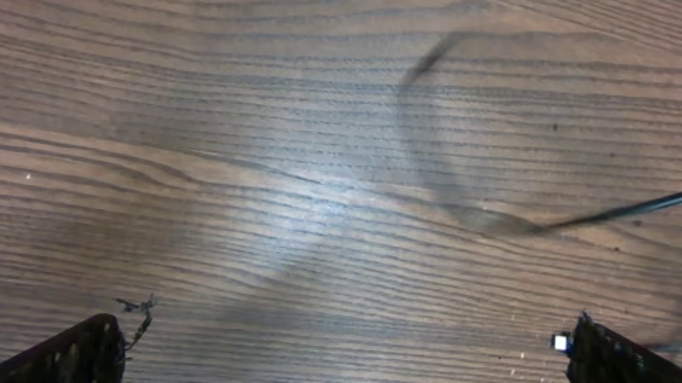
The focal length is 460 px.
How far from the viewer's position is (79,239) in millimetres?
216

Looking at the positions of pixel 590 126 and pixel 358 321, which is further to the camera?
pixel 590 126

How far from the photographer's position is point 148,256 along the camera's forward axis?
0.223m

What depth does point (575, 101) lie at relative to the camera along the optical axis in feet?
0.922

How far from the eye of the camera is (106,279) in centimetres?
21.8

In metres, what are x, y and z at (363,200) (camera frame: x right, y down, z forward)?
(0.012, 0.004, 0.248)

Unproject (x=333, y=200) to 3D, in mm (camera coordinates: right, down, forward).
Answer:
(-4, 4, 244)

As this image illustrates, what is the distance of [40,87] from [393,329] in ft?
0.689

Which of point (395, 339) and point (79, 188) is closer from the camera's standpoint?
point (79, 188)

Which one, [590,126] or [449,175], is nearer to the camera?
[449,175]

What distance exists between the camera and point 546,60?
0.278 m

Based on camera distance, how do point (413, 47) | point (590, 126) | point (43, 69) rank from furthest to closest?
point (590, 126)
point (413, 47)
point (43, 69)

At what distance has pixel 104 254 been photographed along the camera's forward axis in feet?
0.717

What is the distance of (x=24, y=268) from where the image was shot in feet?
0.692

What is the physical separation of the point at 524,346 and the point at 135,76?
255mm

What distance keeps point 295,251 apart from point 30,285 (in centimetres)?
12.0

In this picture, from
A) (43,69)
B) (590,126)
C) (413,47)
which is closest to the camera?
(43,69)

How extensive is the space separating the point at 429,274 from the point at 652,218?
6.23 inches

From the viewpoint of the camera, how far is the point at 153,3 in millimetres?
229

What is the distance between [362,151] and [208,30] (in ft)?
0.329

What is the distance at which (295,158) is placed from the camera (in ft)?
0.789

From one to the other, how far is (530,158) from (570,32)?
8.7cm

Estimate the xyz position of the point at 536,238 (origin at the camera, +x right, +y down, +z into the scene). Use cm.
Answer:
(11.5, 2.8, 27.0)
